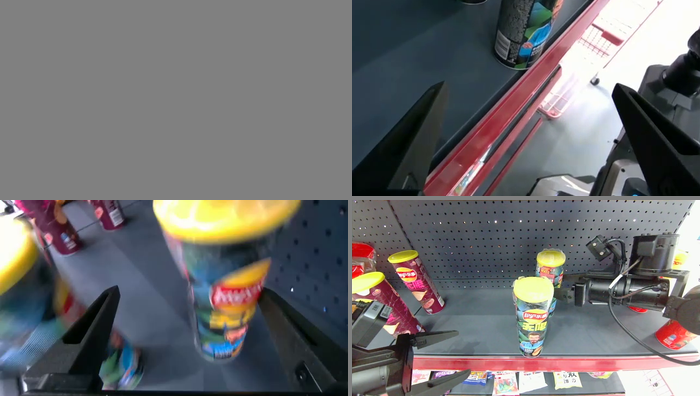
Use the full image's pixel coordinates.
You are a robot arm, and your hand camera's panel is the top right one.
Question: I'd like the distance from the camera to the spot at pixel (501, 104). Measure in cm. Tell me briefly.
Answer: The camera sees the spot at pixel (501, 104) at a depth of 26.1cm.

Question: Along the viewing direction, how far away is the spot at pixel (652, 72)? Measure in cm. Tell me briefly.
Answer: The camera sees the spot at pixel (652, 72) at a depth of 59.2cm.

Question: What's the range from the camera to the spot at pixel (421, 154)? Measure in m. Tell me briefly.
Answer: From where the picture was taken, the spot at pixel (421, 154) is about 0.085m away.

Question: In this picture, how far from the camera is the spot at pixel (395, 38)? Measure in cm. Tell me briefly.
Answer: From the viewpoint of this photo, the spot at pixel (395, 38) is 25.3cm away.

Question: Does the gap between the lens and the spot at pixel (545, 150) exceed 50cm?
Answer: Yes

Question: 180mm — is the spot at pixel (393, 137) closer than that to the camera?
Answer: Yes

